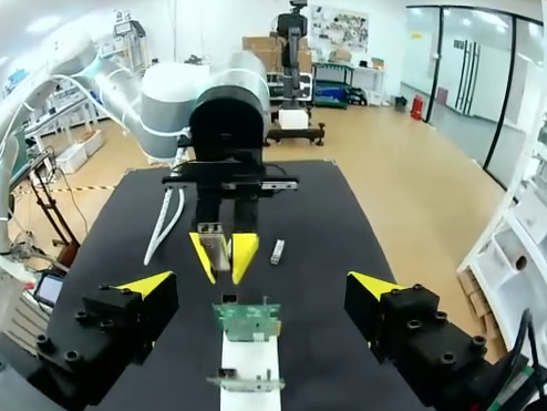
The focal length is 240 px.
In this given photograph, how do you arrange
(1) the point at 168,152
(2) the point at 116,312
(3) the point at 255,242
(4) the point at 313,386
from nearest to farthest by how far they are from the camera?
(2) the point at 116,312 < (3) the point at 255,242 < (4) the point at 313,386 < (1) the point at 168,152

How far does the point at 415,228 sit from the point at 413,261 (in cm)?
33.0

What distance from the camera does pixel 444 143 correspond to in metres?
2.73

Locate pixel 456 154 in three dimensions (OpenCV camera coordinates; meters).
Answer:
(2.582, -0.673, 2.481)

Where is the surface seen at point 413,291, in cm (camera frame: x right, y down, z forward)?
(5.7, 3.6, 7.8)

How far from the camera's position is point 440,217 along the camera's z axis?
157.5cm

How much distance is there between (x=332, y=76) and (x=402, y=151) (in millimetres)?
2072

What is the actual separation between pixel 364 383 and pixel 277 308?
0.681 ft

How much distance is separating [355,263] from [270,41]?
139.13 inches

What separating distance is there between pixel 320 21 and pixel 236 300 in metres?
4.55

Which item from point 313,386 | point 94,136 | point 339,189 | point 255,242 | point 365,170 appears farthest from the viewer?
point 94,136

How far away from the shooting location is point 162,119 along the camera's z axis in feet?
1.02

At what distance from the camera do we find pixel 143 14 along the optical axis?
8.168 feet

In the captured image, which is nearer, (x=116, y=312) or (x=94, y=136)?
(x=116, y=312)

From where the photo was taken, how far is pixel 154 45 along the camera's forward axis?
2.92 metres

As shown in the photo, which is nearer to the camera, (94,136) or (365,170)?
(365,170)

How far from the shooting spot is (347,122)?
121.01 inches

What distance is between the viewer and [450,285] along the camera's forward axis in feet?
3.62

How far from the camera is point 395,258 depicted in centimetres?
132.3

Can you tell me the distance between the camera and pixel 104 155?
2.38 m

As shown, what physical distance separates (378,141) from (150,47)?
393.6 centimetres

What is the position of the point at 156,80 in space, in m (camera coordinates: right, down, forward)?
(-0.175, -0.186, 0.282)

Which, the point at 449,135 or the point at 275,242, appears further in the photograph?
the point at 449,135
